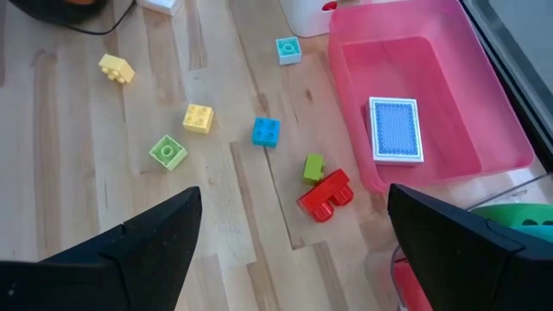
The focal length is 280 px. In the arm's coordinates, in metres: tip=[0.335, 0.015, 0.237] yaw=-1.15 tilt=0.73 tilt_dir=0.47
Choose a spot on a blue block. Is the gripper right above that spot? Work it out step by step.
Blue block: at (265, 133)
Going straight down, the gripper lands at: (292, 241)
Gap right in the picture ≈ -0.033 m
Gap up in the picture ≈ 0.133 m
Picture right, in the arm's axes = (cos(yaw), sin(yaw)) = (cos(-1.15), sin(-1.15)) = (0.408, -0.913)
Picture up, in the arm's axes = (-sin(yaw), cos(yaw)) = (0.913, 0.408)
Move = gap right · picture right + gap up · picture up = -0.033 · (0.408, -0.913) + 0.133 · (0.913, 0.408) = (0.108, 0.084) m
New position = tip + move = (0.335, 0.015) + (0.108, 0.084) = (0.443, 0.099) m
Distance to move = √(0.108² + 0.084²) = 0.137 m
Lined up (within 0.02 m)? 0.137 ≥ 0.02, so no
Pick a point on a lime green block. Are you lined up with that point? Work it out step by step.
Lime green block: at (168, 151)
Going straight down, the gripper lands at: (292, 241)
Gap right in the picture ≈ -0.156 m
Gap up in the picture ≈ 0.108 m
Picture right, in the arm's axes = (cos(yaw), sin(yaw)) = (cos(-1.15), sin(-1.15)) = (0.408, -0.913)
Picture up, in the arm's axes = (-sin(yaw), cos(yaw)) = (0.913, 0.408)
Move = gap right · picture right + gap up · picture up = -0.156 · (0.408, -0.913) + 0.108 · (0.913, 0.408) = (0.035, 0.186) m
New position = tip + move = (0.335, 0.015) + (0.035, 0.186) = (0.370, 0.201) m
Distance to move = √(0.035² + 0.186²) = 0.189 m
Lined up (within 0.02 m)? 0.189 ≥ 0.02, so no
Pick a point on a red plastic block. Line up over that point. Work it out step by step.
Red plastic block: at (333, 191)
Going straight down, the gripper lands at: (292, 241)
Gap right in the picture ≈ 0.048 m
Gap up in the picture ≈ 0.055 m
Picture right, in the arm's axes = (cos(yaw), sin(yaw)) = (cos(-1.15), sin(-1.15)) = (0.408, -0.913)
Picture up, in the arm's axes = (-sin(yaw), cos(yaw)) = (0.913, 0.408)
Move = gap right · picture right + gap up · picture up = 0.048 · (0.408, -0.913) + 0.055 · (0.913, 0.408) = (0.070, -0.021) m
New position = tip + move = (0.335, 0.015) + (0.070, -0.021) = (0.405, -0.006) m
Distance to move = √(0.070² + (-0.021)²) = 0.073 m
Lined up already (within 0.02 m)? 0.073 ≥ 0.02, so no
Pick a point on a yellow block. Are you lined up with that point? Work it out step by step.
Yellow block: at (116, 67)
Going straight down, the gripper lands at: (292, 241)
Gap right in the picture ≈ -0.237 m
Gap up in the picture ≈ 0.223 m
Picture right, in the arm's axes = (cos(yaw), sin(yaw)) = (cos(-1.15), sin(-1.15)) = (0.408, -0.913)
Picture up, in the arm's axes = (-sin(yaw), cos(yaw)) = (0.913, 0.408)
Move = gap right · picture right + gap up · picture up = -0.237 · (0.408, -0.913) + 0.223 · (0.913, 0.408) = (0.107, 0.307) m
New position = tip + move = (0.335, 0.015) + (0.107, 0.307) = (0.442, 0.322) m
Distance to move = √(0.107² + 0.307²) = 0.325 m
Lined up (within 0.02 m)? 0.325 ≥ 0.02, so no
